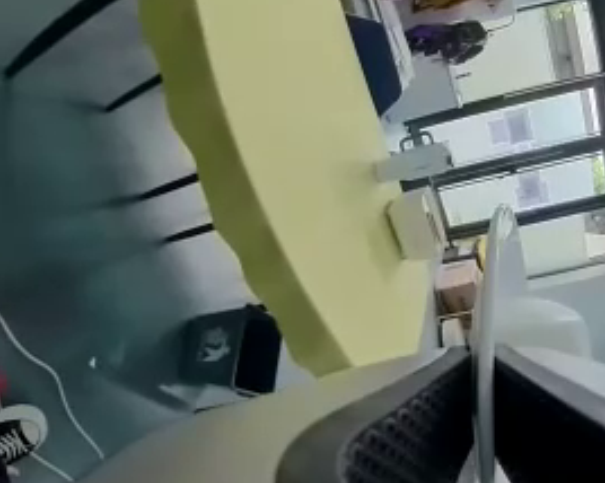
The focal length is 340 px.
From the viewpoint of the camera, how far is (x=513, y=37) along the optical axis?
2738mm

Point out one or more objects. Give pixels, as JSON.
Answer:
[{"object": "plate", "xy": [486, 330]}]

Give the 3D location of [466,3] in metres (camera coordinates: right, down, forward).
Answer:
(1.281, -2.170, 2.390)

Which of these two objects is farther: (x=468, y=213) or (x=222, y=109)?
(x=468, y=213)

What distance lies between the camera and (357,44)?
104.7 centimetres

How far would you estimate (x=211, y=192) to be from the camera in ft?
2.101

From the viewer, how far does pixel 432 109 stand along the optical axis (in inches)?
124.02

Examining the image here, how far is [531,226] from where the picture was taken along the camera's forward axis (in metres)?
3.676

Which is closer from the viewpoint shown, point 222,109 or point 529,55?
point 222,109

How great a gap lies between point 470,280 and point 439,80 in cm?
219.2

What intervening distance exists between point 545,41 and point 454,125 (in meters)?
1.442

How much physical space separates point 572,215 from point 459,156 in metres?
1.694

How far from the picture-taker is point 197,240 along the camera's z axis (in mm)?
1404

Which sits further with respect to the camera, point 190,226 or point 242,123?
point 190,226

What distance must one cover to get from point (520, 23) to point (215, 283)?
368.7cm

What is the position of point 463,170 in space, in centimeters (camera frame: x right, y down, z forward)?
(187.2, -84.2, 373.4)

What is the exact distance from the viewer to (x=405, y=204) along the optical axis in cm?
98.4

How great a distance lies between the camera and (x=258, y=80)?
63.6cm
